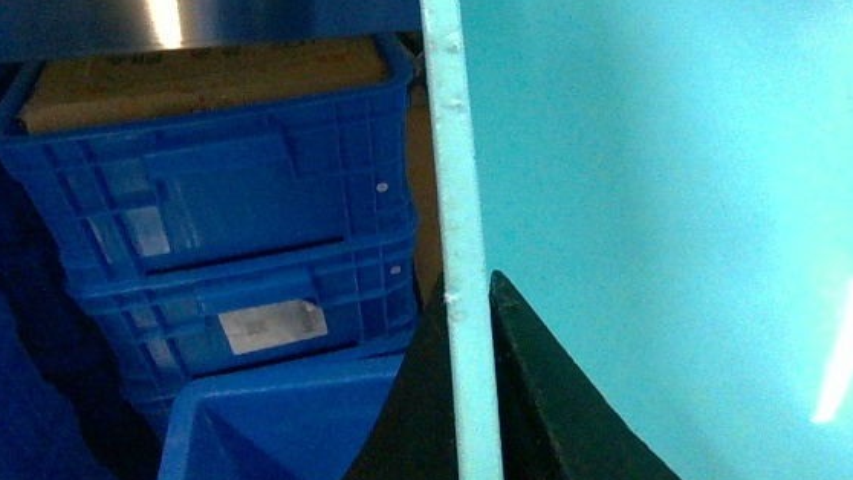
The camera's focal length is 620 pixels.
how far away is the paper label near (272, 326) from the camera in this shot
23.7 in

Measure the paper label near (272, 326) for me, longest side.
3.7 in

